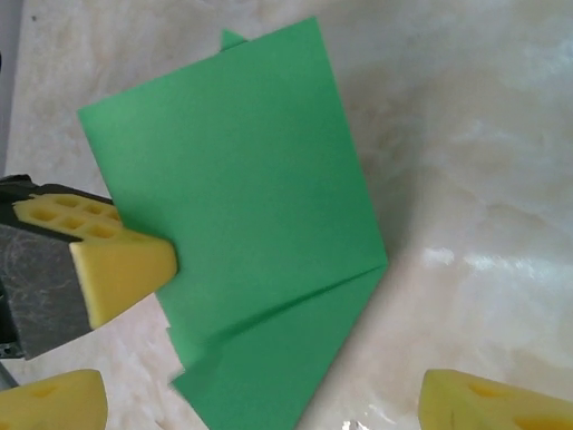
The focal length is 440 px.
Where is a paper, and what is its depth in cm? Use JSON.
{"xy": [227, 158], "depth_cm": 15.5}
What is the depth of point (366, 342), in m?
0.186
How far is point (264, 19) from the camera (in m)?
0.253
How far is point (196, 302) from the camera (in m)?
0.172
